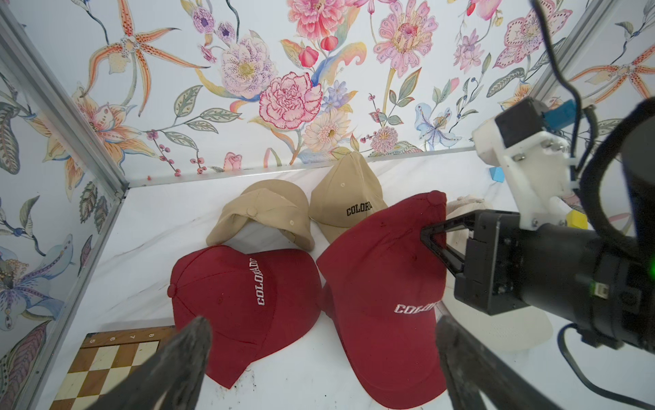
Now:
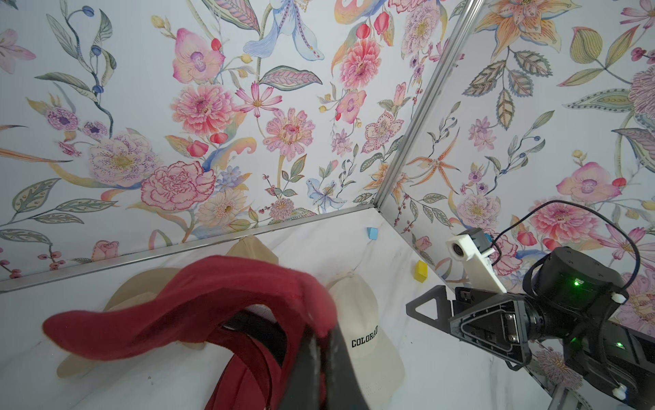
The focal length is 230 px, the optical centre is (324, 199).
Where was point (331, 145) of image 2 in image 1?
[454, 55]
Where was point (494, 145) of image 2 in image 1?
out of view
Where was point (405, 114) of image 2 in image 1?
[576, 1]
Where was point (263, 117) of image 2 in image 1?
[377, 13]
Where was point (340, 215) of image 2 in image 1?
[453, 153]
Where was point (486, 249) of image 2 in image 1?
moved
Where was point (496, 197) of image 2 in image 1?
out of view
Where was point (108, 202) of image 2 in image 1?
[235, 114]
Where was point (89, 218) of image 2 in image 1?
[222, 129]
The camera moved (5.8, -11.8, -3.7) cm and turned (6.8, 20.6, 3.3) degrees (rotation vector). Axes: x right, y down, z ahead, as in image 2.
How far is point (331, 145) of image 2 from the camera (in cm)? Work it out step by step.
In image 1: (454, 55)
Lens distortion: small, but non-square pixels can throw off triangulation
Estimated depth ≈ 74.3 cm
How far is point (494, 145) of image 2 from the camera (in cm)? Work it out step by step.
In image 1: out of view, so can't triangulate
Estimated depth ≈ 67.6 cm
